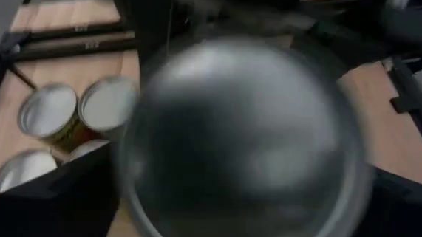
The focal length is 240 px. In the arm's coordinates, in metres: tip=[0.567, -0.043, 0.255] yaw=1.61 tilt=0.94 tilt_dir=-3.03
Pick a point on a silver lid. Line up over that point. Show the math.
Silver lid: pixel (242, 136)
Where the gripper would land: (218, 150)
Error right in the picture ~ 0.008 m
Error up in the picture ~ -0.011 m, after correcting for the viewing angle (in raw pixels, the point is above the landing spot)
Picture right, in the arm's axes = (cos(yaw), sin(yaw)) = (cos(1.61), sin(1.61)) = (-0.039, 0.999)
Picture up, in the arm's axes = (-sin(yaw), cos(yaw)) = (-0.999, -0.039)
Move = error right * picture right + error up * picture up = 0.008 * (-0.039, 0.999) + (-0.011) * (-0.999, -0.039) = (0.011, 0.008) m
Target = tip + move = (0.567, -0.043) + (0.011, 0.008) = (0.578, -0.035) m
Distance to move = sqrt(0.011**2 + 0.008**2) = 0.014 m
Lined up to begin with (within 0.02 m)? 0.014 < 0.02, so yes
